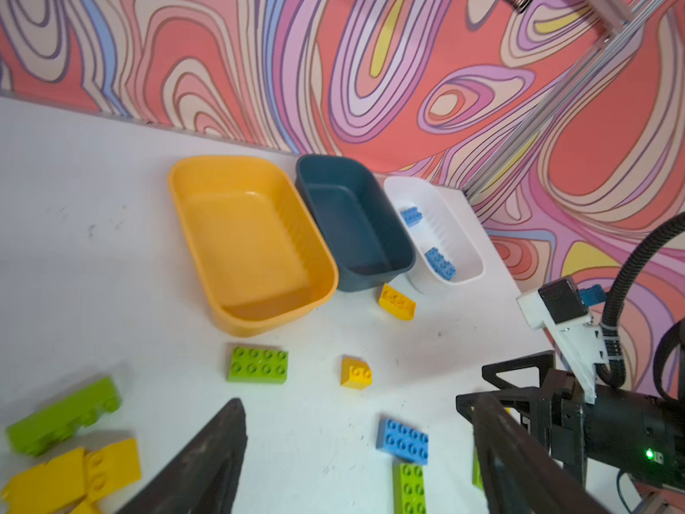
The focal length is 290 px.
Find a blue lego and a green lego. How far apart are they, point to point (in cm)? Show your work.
Blue lego: pixel (403, 441), depth ≈ 35.2 cm
Green lego: pixel (35, 434), depth ≈ 22.0 cm
Gap in the image plane ≈ 31.6 cm
Depth gap = 35.2 - 22.0 = 13.2 cm
Straight-line distance = √(gap in the image plane² + depth gap²) = √(31.6² + 13.2²) = 34.2 cm
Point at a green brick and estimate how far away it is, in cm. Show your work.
Location: (257, 365)
Edge pixels: (231, 363), (287, 366)
Size in pixels = √((287 - 231)² + (366 - 363)²) = 56 px
Physical size ≈ 6.2 cm
Distance from the camera = focal length × physical size / size in pixels = 290 × 6.2 / 56 = 32.1 cm
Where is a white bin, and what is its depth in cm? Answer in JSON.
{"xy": [437, 231], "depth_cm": 64.9}
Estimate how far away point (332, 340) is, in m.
0.41
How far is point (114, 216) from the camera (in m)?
0.37
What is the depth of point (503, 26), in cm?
55.7
